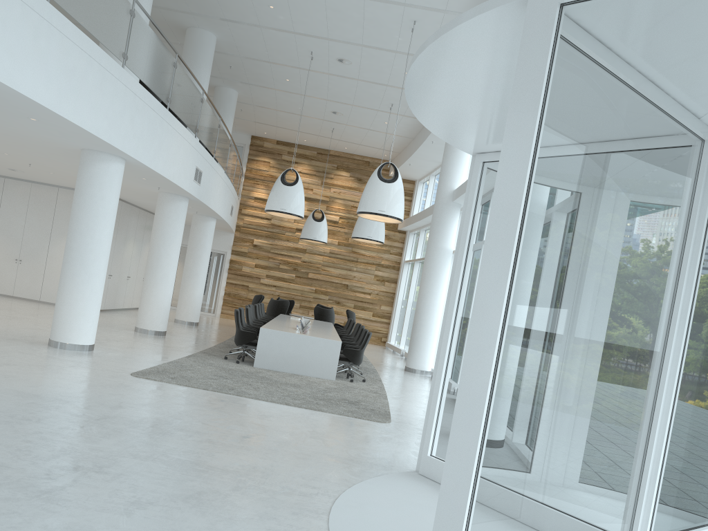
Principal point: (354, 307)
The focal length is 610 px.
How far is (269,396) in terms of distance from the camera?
8505 mm

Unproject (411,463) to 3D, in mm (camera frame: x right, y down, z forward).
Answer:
(590, 1591, 6270)

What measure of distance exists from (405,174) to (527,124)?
1918 centimetres

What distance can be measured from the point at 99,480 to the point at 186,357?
6700 millimetres

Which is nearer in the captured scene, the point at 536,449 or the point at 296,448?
the point at 536,449

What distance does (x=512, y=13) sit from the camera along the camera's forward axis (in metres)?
3.11

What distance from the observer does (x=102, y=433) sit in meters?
5.40

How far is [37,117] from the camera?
7.72m

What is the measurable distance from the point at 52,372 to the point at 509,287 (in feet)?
21.7

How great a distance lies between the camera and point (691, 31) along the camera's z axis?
2.45 metres

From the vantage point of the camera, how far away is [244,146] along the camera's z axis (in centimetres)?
2229

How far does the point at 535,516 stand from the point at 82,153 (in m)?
9.08

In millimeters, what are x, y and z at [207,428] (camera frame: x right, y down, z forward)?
(-1492, 1222, 6228)

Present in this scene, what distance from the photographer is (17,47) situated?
6.39 metres

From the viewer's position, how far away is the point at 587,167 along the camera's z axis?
2.64 meters

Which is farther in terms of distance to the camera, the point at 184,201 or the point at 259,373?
the point at 184,201

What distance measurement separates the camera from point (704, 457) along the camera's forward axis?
234cm

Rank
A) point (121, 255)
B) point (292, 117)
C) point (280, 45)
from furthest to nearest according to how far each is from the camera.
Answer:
1. point (292, 117)
2. point (121, 255)
3. point (280, 45)

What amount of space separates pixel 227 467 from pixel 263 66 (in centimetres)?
1221

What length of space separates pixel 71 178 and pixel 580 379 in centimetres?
1384

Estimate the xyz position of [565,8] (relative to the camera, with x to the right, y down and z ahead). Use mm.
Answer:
(963, -1360, 2786)

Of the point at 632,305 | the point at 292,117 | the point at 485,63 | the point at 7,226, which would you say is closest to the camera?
the point at 632,305

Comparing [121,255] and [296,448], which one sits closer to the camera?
[296,448]
